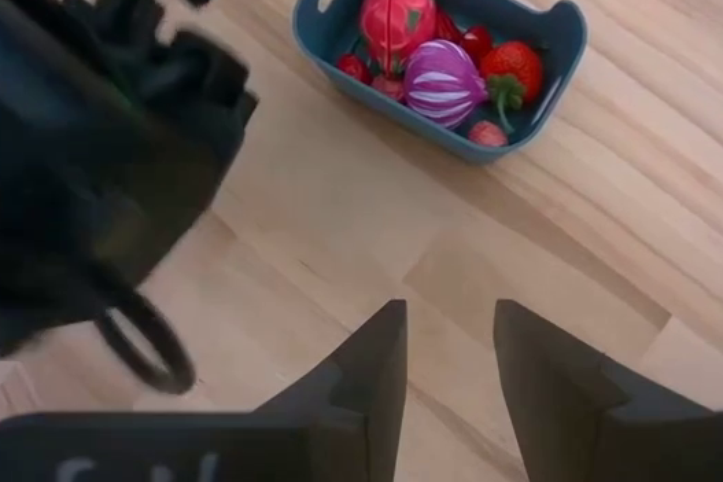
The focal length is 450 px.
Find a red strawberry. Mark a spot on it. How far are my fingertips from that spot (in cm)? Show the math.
Where the fingertips would meet: at (458, 314), depth: about 10.9 cm
Red strawberry: at (487, 133), depth: about 27.9 cm
Forward = object depth - fingertip depth = 27.9 - 10.9 = 17.0 cm
Right of the fingertips: about 3.5 cm
Down from the fingertips: about -8.4 cm
Straight-line distance = sqrt(forward^2 + right^2 + down^2) = sqrt(17.0^2 + 3.5^2 + (-8.4)^2) = 19.3 cm
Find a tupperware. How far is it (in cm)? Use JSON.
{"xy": [550, 29], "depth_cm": 27.0}
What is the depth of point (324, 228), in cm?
29.9
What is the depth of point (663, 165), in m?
0.30
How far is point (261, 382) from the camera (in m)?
0.29
